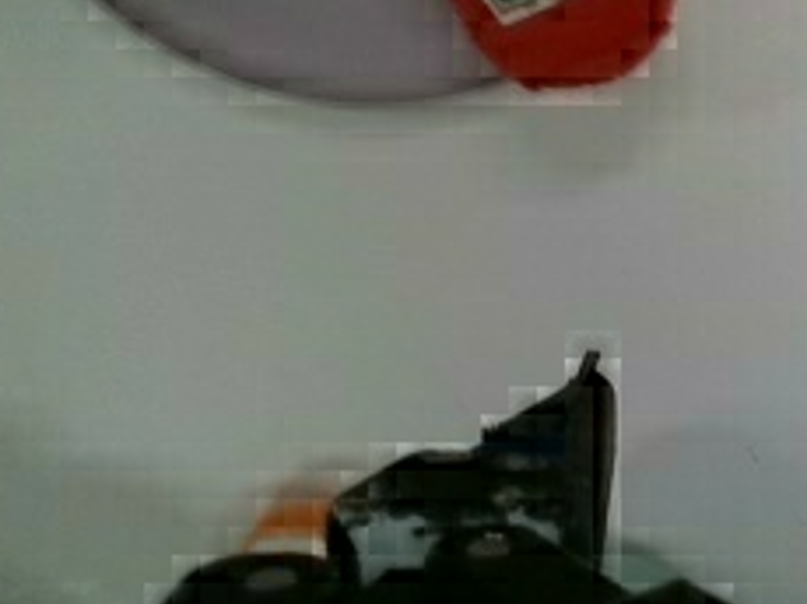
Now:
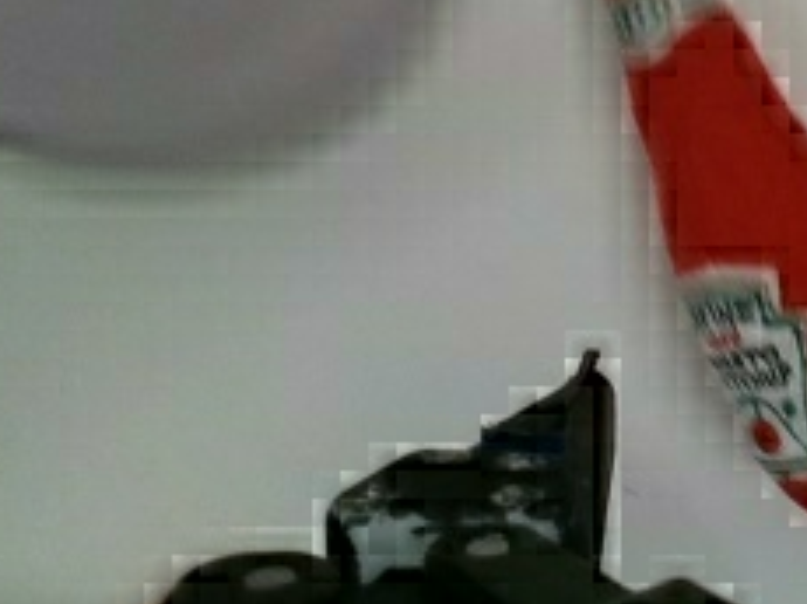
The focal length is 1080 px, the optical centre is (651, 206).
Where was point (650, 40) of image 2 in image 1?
moved
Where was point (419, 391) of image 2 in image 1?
[201, 298]
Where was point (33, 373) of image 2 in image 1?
out of view
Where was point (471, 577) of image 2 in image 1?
on the gripper
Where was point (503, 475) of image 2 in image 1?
on the gripper
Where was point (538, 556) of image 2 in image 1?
on the gripper
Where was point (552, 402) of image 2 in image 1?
on the gripper
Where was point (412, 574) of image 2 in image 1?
on the gripper
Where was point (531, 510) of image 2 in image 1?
on the gripper
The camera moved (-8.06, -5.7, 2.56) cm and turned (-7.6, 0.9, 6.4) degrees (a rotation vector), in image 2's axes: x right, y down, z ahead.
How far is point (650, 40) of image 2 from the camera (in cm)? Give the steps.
In image 1: it moved, so can't triangulate
Depth ~ 32.3 cm
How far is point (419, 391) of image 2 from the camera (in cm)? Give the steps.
In image 1: (201, 298)
Lens distortion: small
Without the rotation = (201, 298) rotated by (7.6, -0.9, -6.4) degrees = (189, 206)
Shift in x = 189 - 419 = -230 px
Pixels from centre = 189 - 651 = -462 px
Depth = (focal length * move right - pixels from centre * move ahead) / shift = (1080 * (-8.06) - (-462) * 2.56) / (-230) = (-8704.8 - (-1182.72)) / (-230) = -7522.08 / (-230) = 32.7 cm
